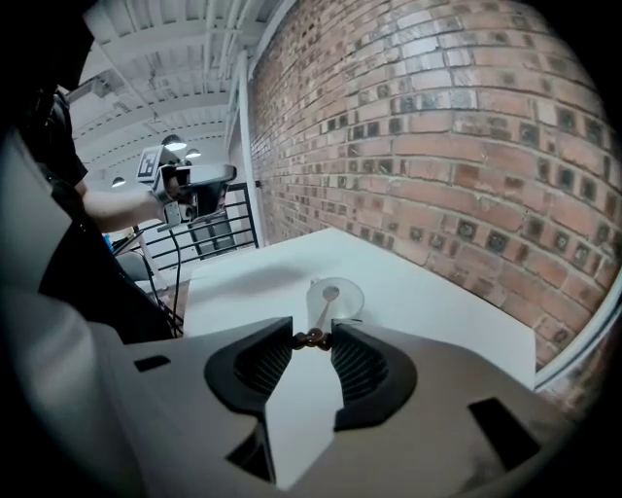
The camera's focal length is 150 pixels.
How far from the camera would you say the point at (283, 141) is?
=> About 90.2cm from the camera.
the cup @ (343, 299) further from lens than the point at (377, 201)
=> No
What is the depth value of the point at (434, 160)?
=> I'd say 26.7cm.
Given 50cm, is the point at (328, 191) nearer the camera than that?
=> No
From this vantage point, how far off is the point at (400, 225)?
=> The point at (400, 225) sits about 40.8cm away.
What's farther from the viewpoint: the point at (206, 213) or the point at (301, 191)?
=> The point at (301, 191) is further away.
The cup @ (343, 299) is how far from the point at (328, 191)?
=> About 57.1cm.
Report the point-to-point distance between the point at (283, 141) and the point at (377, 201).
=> I'd say 84.9cm.
